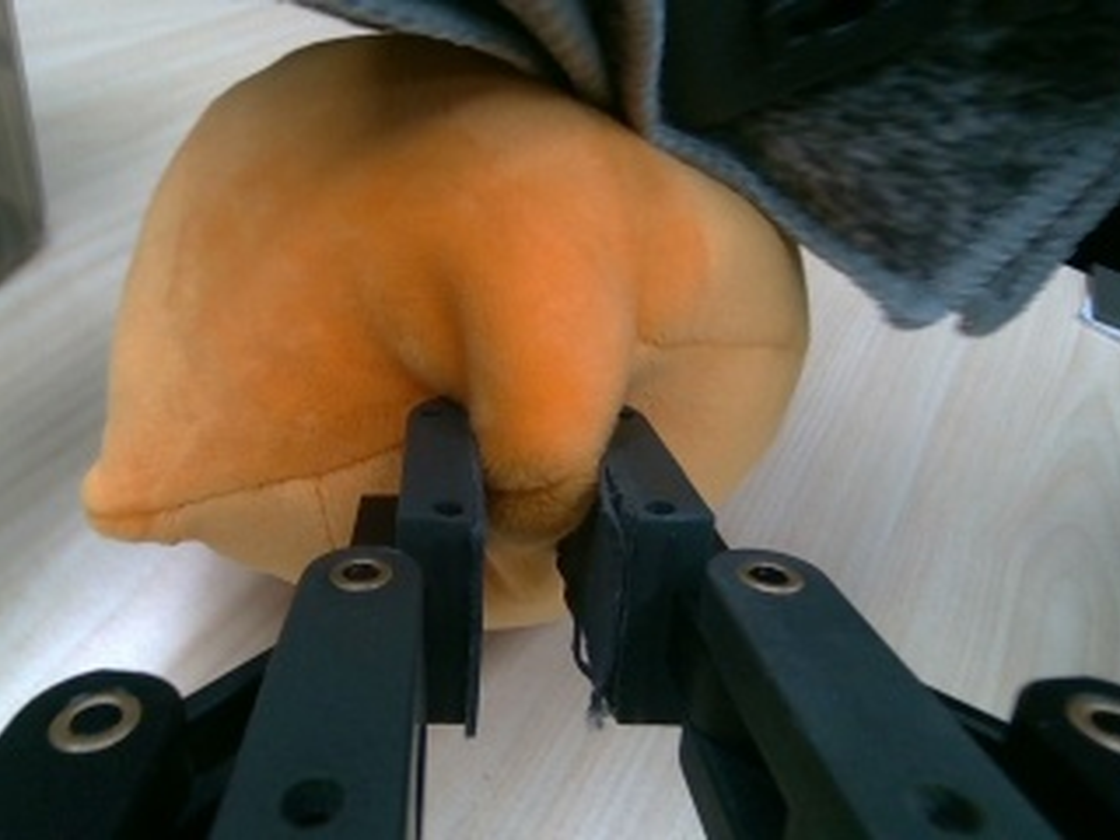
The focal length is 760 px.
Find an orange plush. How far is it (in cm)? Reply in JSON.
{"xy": [425, 236], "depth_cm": 9.0}
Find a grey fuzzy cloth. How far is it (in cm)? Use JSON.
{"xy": [943, 166], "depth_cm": 9.9}
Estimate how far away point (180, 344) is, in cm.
11.1
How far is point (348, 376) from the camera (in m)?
0.102
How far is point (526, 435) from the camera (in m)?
0.088
